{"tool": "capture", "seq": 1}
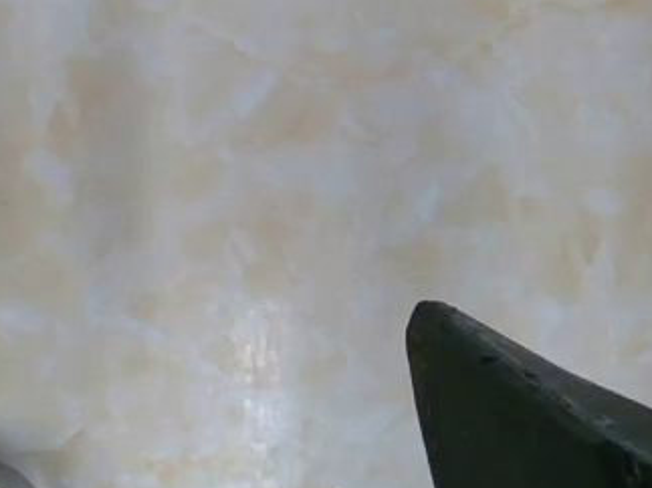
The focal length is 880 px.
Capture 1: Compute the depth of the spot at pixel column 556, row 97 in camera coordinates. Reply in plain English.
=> The estimated depth of the spot at pixel column 556, row 97 from the camera is 0.387 metres.
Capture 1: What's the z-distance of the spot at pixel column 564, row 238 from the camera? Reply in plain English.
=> Judging by eye, the spot at pixel column 564, row 238 is 0.387 metres from the camera.
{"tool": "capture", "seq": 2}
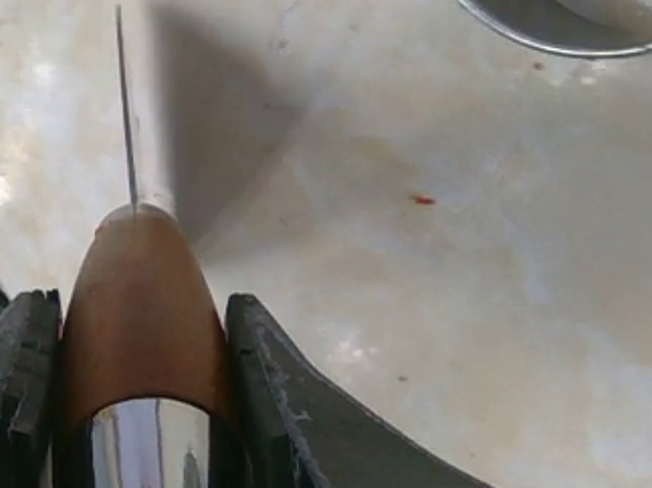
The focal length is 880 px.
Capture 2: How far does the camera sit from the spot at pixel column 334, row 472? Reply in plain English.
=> From the lens, the spot at pixel column 334, row 472 is about 0.082 metres away.
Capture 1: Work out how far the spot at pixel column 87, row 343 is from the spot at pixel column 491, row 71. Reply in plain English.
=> A string stretched from the spot at pixel column 87, row 343 to the spot at pixel column 491, row 71 would measure 0.201 metres.
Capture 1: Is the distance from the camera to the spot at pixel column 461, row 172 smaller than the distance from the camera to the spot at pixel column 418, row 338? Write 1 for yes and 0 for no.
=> 0
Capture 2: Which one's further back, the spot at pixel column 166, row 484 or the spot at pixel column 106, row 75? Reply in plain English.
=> Looking at the spot at pixel column 166, row 484 and the spot at pixel column 106, row 75, the one further back is the spot at pixel column 106, row 75.
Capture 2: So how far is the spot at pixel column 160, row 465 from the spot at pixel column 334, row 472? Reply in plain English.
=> The spot at pixel column 334, row 472 lies at a distance from the spot at pixel column 160, row 465 of about 0.032 metres.
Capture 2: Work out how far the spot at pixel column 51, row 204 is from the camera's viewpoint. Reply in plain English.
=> The spot at pixel column 51, row 204 is at a depth of 0.324 metres.
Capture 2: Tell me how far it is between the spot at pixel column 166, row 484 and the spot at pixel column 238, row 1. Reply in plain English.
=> In the real scene, the spot at pixel column 166, row 484 and the spot at pixel column 238, row 1 are separated by 0.172 metres, point to point.
